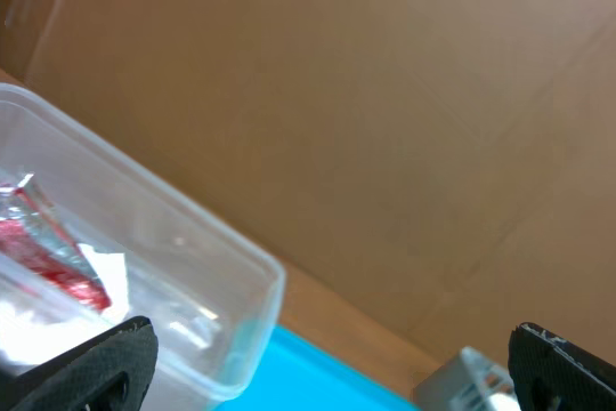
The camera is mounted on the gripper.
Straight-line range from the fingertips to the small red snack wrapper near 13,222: 9.0 inches.
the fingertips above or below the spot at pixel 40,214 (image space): Below.
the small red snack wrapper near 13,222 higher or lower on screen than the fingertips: Higher.
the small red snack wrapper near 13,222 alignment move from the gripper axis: Left 7.6 inches; down 1.3 inches.
